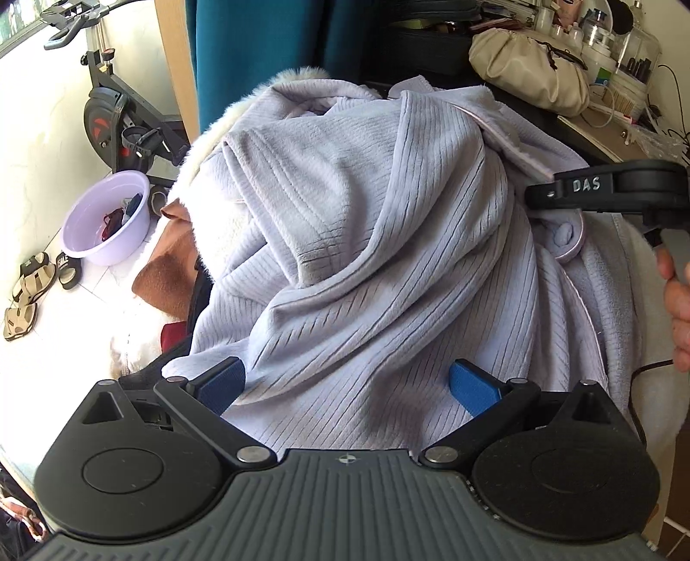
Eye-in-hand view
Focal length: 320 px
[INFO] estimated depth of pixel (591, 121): 14.7 inches
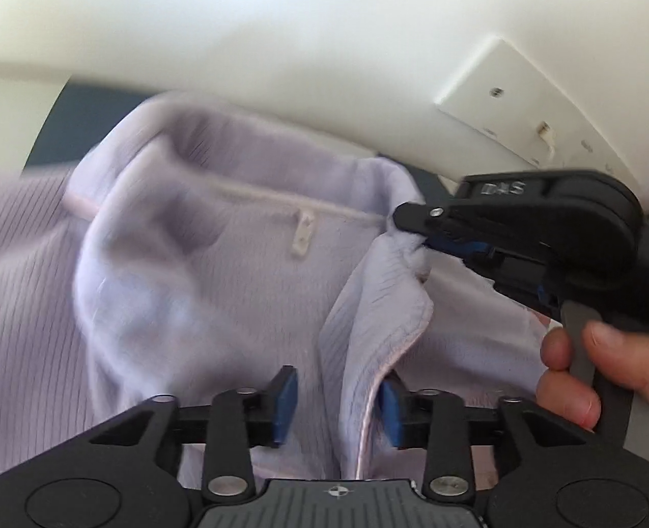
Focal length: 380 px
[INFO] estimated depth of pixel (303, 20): 10.2 inches
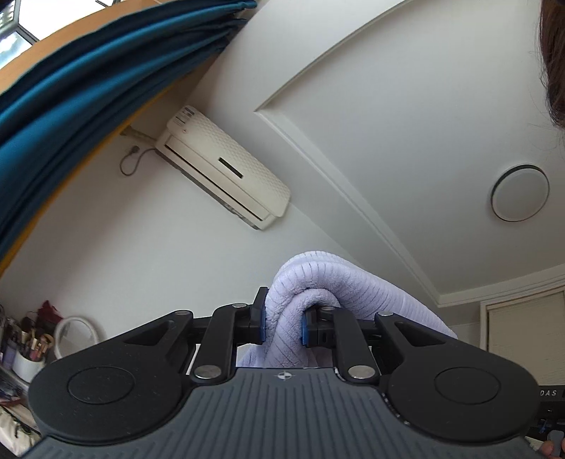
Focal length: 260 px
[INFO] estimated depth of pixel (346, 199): 65.4 inches
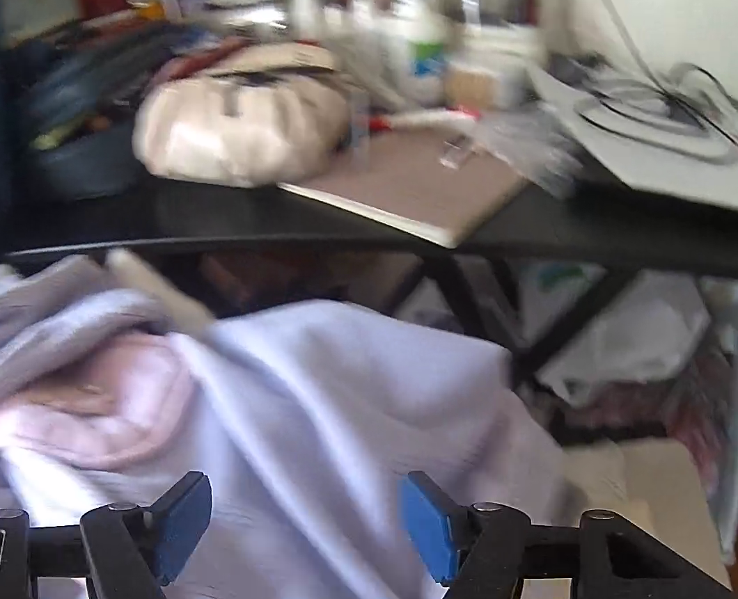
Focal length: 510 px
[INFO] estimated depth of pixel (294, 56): 20.1 inches
